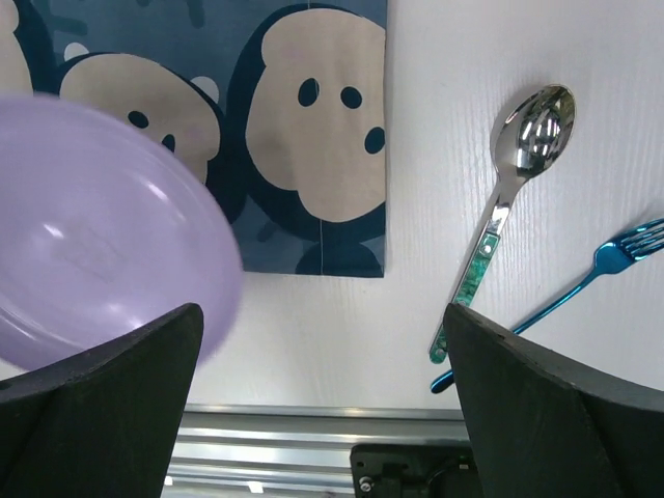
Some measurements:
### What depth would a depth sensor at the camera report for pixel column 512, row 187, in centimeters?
27.3

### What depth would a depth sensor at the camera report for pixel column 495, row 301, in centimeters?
30.6

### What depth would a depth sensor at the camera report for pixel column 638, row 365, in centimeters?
30.2

